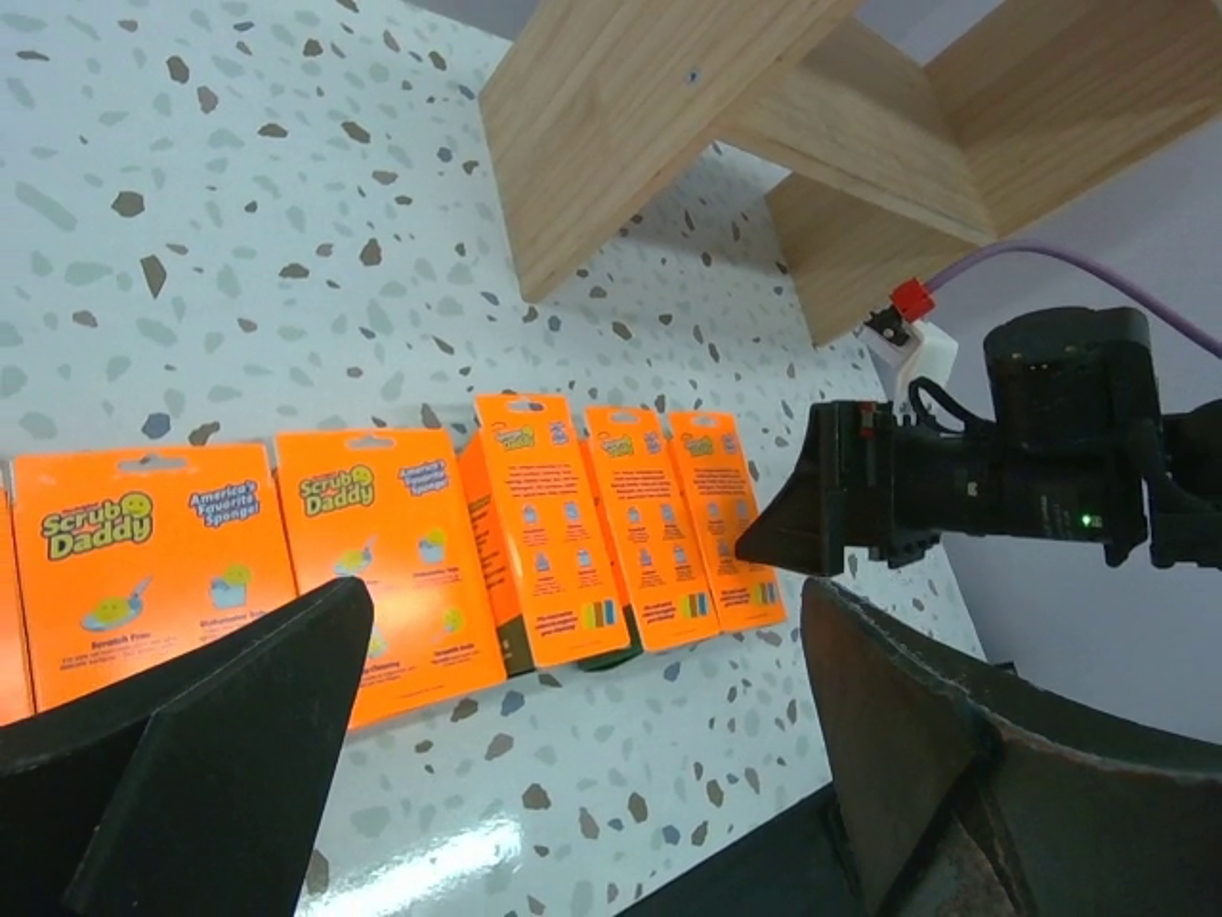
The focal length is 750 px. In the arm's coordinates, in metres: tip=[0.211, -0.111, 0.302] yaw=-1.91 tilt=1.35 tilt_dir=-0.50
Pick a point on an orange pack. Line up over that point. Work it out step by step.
Orange pack: at (149, 553)
Spot straight below the gripper: (239, 730)
Gap right in the image ≈ -0.060 m
Gap up in the image ≈ 0.066 m
Image right, in the arm's axes = (cos(yaw), sin(yaw)) = (cos(-1.91), sin(-1.91)) = (-0.333, -0.943)
Image up, in the arm's axes = (-sin(yaw), cos(yaw)) = (0.943, -0.333)
Move = gap right * image right + gap up * image up = -0.060 * (-0.333, -0.943) + 0.066 * (0.943, -0.333) = (0.082, 0.035) m
Target = tip + move = (0.211, -0.111) + (0.082, 0.035) = (0.293, -0.076) m
Distance to move = sqrt(0.082^2 + 0.035^2) = 0.089 m
Lined up already (within 0.02 m)? 0.089 >= 0.02, so no
